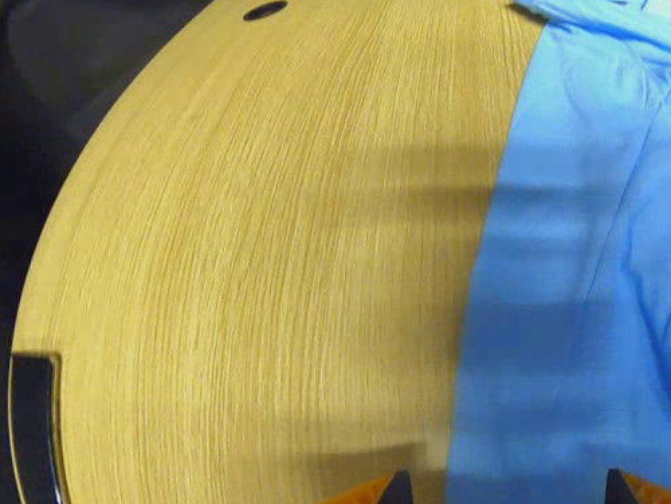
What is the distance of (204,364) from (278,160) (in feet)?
0.518

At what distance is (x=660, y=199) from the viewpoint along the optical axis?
0.195 m

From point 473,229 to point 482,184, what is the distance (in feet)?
0.117

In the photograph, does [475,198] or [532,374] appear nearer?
[532,374]

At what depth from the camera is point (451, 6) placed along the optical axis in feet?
1.244

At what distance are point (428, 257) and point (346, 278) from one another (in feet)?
0.151

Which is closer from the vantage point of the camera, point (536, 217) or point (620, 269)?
point (620, 269)

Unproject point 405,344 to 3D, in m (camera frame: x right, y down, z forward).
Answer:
(0.033, 0.051, 0.204)

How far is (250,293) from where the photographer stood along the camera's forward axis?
0.247 metres

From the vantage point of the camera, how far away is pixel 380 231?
242 mm

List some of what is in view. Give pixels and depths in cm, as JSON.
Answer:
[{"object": "wooden table", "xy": [242, 253], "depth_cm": 26.4}, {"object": "shirt", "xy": [659, 293], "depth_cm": 16.7}]

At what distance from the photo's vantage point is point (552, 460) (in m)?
0.149

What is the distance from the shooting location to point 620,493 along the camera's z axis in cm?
9.4

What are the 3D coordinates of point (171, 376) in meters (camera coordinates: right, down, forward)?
(-0.105, 0.076, 0.237)

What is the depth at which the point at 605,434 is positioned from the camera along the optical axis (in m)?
0.145

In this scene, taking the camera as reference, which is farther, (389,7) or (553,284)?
(389,7)

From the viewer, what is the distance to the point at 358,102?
12.24 inches

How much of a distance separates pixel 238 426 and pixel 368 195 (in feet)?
0.540
